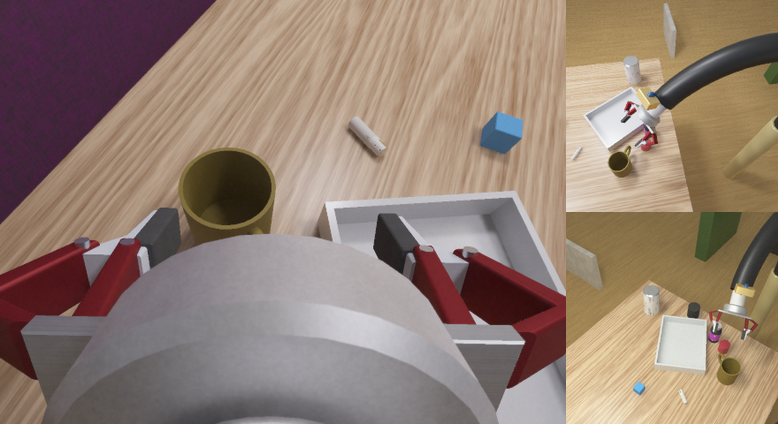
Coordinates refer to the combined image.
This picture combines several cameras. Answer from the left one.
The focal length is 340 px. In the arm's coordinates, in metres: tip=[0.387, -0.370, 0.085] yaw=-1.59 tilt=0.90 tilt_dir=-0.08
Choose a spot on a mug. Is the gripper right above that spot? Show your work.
Mug: at (227, 195)
Spot straight below the gripper: (263, 306)
Gap right in the image: about -0.038 m
Gap up in the image: about 0.098 m
Image right, in the arm's axes = (cos(yaw), sin(yaw)) = (cos(-1.59), sin(-1.59)) = (-0.019, -1.000)
Image up, in the arm's axes = (-sin(yaw), cos(yaw)) = (1.000, -0.019)
Move = gap right * image right + gap up * image up = -0.038 * (-0.019, -1.000) + 0.098 * (1.000, -0.019) = (0.099, 0.036) m
Target = tip + move = (0.387, -0.370) + (0.099, 0.036) = (0.486, -0.334) m
Length of the move = sqrt(0.099^2 + 0.036^2) = 0.105 m
Lined up (within 0.02 m)? 0.105 >= 0.02, so no
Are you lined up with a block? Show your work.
Block: at (501, 132)
Spot straight below the gripper: (263, 306)
Gap right in the image: about 0.244 m
Gap up in the image: about 0.185 m
Image right, in the arm's axes = (cos(yaw), sin(yaw)) = (cos(-1.59), sin(-1.59)) = (-0.019, -1.000)
Image up, in the arm's axes = (-sin(yaw), cos(yaw)) = (1.000, -0.019)
Move = gap right * image right + gap up * image up = 0.244 * (-0.019, -1.000) + 0.185 * (1.000, -0.019) = (0.180, -0.248) m
Target = tip + move = (0.387, -0.370) + (0.180, -0.248) = (0.567, -0.618) m
Length of the move = sqrt(0.180^2 + (-0.248)^2) = 0.306 m
Lined up (within 0.02 m)? 0.306 >= 0.02, so no
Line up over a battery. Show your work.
Battery: at (368, 136)
Spot straight below the gripper: (263, 306)
Gap right in the image: about 0.103 m
Gap up in the image: about 0.179 m
Image right, in the arm's axes = (cos(yaw), sin(yaw)) = (cos(-1.59), sin(-1.59)) = (-0.019, -1.000)
Image up, in the arm's axes = (-sin(yaw), cos(yaw)) = (1.000, -0.019)
Move = gap right * image right + gap up * image up = 0.103 * (-0.019, -1.000) + 0.179 * (1.000, -0.019) = (0.177, -0.106) m
Target = tip + move = (0.387, -0.370) + (0.177, -0.106) = (0.564, -0.476) m
Length of the move = sqrt(0.177^2 + (-0.106)^2) = 0.206 m
Lined up already (within 0.02 m)? 0.206 >= 0.02, so no
